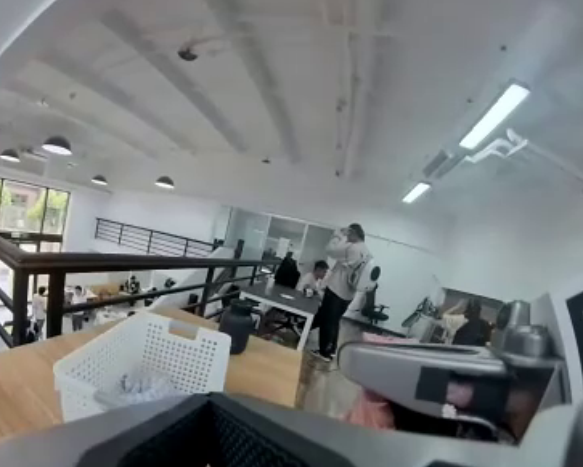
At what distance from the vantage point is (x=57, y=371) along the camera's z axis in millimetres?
193

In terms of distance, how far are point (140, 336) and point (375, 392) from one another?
583 mm

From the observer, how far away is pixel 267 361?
91.3 centimetres

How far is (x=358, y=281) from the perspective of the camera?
3197mm

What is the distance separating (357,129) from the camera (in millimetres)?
4179

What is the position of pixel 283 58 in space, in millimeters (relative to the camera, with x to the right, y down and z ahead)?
(33, -2286, 2991)

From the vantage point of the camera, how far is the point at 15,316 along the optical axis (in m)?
0.445

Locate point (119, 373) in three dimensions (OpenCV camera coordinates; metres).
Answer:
(-0.370, 0.313, 0.387)

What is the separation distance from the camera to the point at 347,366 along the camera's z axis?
0.513 ft

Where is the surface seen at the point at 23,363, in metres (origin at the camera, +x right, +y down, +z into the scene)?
(-0.676, 0.325, 0.310)

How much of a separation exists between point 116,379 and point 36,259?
0.567 m

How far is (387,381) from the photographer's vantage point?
5.25 inches

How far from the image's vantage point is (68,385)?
19.3cm

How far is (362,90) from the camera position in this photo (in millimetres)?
3159
